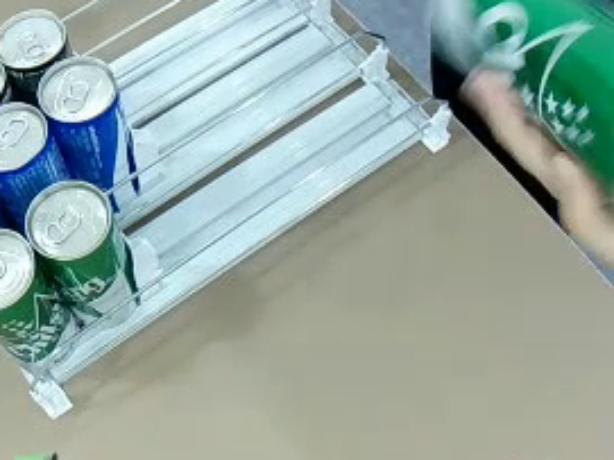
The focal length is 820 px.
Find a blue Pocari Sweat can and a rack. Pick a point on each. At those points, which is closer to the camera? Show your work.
Blue Pocari Sweat can: at (80, 107), depth ≈ 49.9 cm
Rack: at (261, 98), depth ≈ 66.0 cm
Comparison: 49.9 < 66.0
Closer to the camera: blue Pocari Sweat can
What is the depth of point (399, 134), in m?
0.645
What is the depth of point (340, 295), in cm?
59.6
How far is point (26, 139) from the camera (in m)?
0.489
